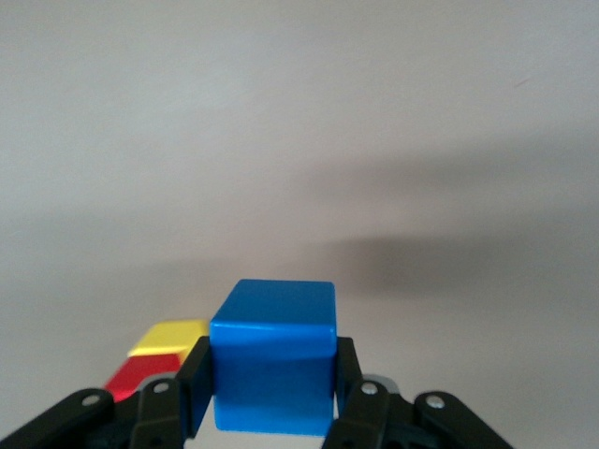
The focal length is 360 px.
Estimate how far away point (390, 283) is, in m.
0.32
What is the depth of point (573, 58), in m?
0.26
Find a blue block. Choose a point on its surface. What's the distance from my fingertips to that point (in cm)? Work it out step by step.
Where the fingertips would meet: at (278, 357), depth: about 16.4 cm
Blue block: at (274, 355), depth: about 13.4 cm
Forward = object depth - fingertip depth = 13.4 - 16.4 = -3.0 cm
Right of the fingertips: about 0.1 cm
Down from the fingertips: about -1.2 cm
Distance = sqrt(forward^2 + right^2 + down^2) = sqrt((-3.0)^2 + 0.1^2 + (-1.2)^2) = 3.2 cm
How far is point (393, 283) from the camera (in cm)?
32.2
